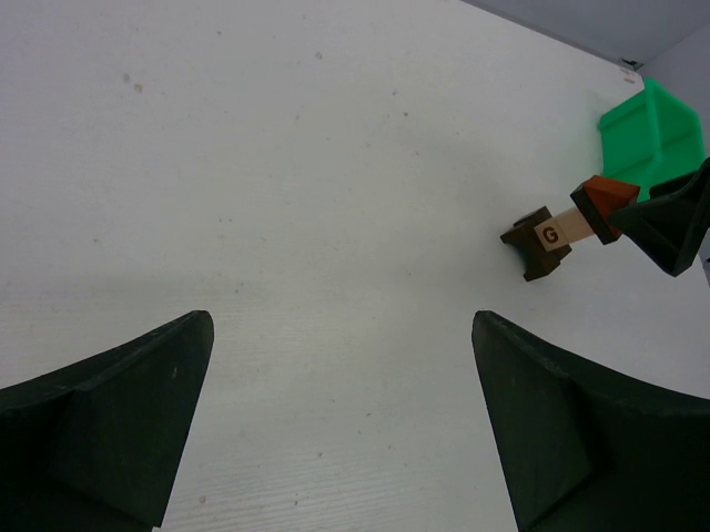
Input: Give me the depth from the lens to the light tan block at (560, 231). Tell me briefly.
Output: That's 45.0 centimetres.
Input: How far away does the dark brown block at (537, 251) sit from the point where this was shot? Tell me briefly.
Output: I'd say 46.7 centimetres.
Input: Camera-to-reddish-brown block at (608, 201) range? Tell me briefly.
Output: Approximately 40.2 centimetres.
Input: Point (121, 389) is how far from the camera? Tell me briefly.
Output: 9.3 centimetres.
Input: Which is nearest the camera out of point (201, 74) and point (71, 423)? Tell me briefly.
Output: Looks like point (71, 423).
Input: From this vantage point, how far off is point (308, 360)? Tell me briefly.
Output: 35.1 centimetres from the camera.
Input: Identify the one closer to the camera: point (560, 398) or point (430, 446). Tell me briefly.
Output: That's point (560, 398).
